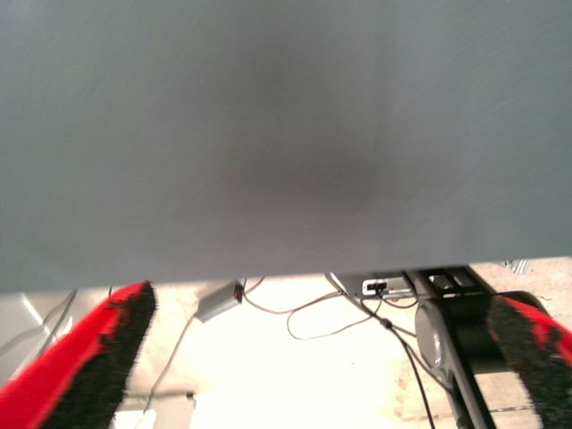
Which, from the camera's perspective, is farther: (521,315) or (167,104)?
(167,104)

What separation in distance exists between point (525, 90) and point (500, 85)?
1.5 centimetres

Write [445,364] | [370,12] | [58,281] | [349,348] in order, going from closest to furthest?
1. [370,12]
2. [58,281]
3. [445,364]
4. [349,348]

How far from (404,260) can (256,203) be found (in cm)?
11.4

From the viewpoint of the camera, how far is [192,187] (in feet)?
0.68

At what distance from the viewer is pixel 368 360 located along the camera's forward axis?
1849 mm

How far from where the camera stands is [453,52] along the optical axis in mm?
173

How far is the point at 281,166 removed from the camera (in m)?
0.20

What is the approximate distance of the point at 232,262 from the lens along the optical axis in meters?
0.24

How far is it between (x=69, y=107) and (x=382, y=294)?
1001 millimetres

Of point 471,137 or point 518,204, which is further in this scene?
point 518,204

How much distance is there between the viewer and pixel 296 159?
200 millimetres

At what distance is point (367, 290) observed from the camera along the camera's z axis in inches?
41.22

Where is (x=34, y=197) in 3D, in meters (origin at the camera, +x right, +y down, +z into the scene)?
(-0.155, -0.013, 0.206)

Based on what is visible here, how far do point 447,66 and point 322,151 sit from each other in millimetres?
77

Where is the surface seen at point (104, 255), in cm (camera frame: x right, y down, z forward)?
(-12.7, 2.5, 23.3)

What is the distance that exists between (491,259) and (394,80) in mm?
154

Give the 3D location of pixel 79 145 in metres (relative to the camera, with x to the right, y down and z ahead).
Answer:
(-0.117, -0.040, 0.190)

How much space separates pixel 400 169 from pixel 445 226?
58mm

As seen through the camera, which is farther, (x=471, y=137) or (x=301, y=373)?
(x=301, y=373)

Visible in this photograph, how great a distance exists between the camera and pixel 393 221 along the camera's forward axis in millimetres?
228

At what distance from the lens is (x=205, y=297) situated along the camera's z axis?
4.884 feet

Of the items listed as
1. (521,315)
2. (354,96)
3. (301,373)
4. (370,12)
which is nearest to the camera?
(521,315)
